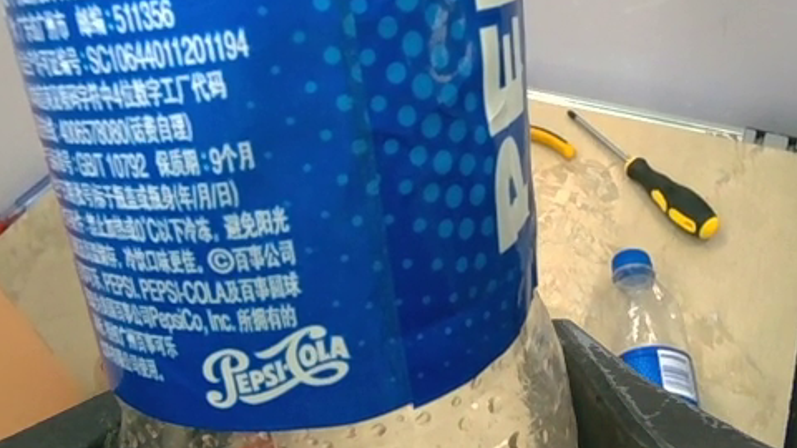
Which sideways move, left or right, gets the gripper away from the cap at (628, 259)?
left
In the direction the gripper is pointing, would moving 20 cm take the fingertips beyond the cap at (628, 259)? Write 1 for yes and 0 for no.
0
